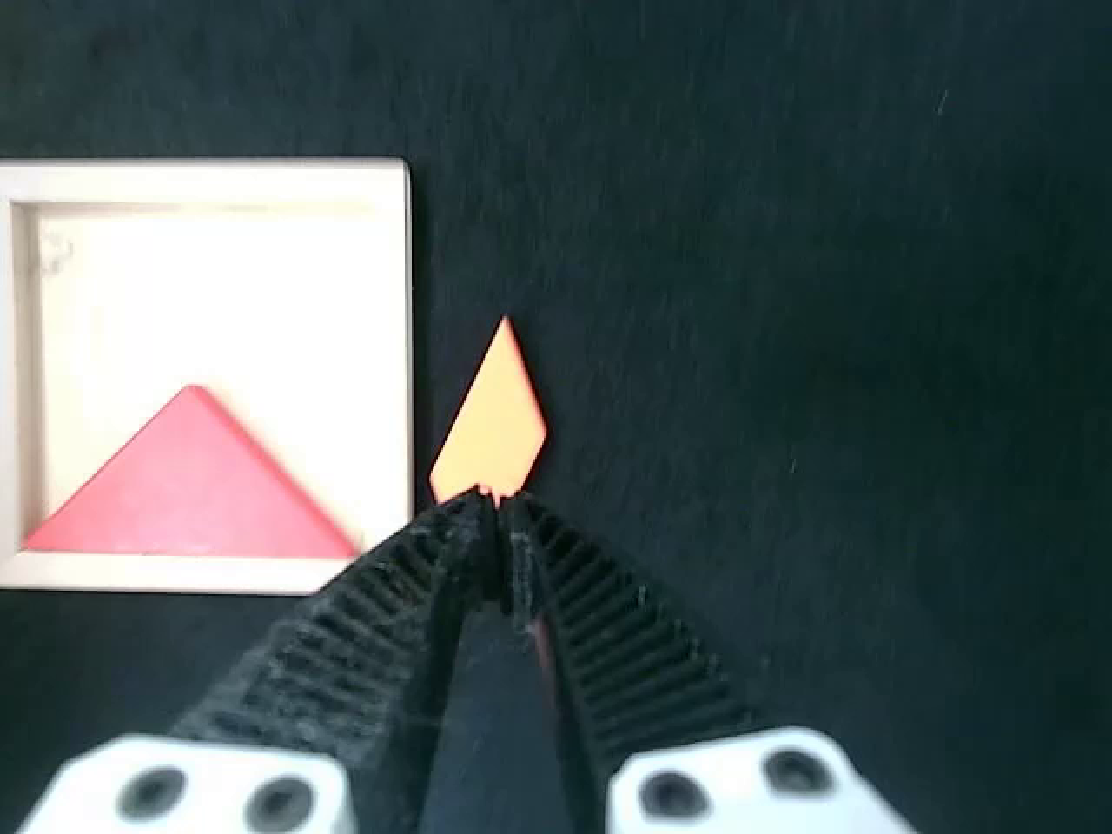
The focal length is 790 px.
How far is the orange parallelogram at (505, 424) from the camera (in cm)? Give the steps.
Real size ≈ 2.5 cm
Endpoints: (462, 405), (543, 442)
Size in pixels = √((543 − 462)² + (442 − 405)²) = 89 px
Depth = focal length × real size / size in pixels = 790 × 2.5 / 89 = 22.2 cm
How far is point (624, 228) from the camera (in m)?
0.228
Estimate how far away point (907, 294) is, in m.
0.228
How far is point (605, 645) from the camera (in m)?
0.096
